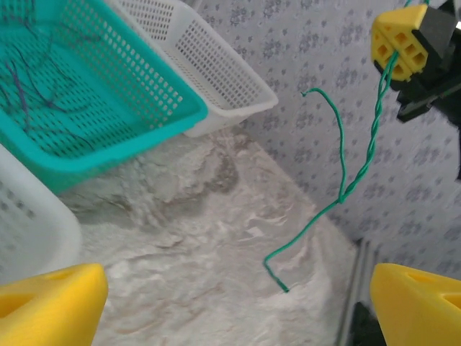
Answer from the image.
Prompt: how far to the teal basket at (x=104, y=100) from the fingertips
(in millimeters)
Response: Approx. 448 mm

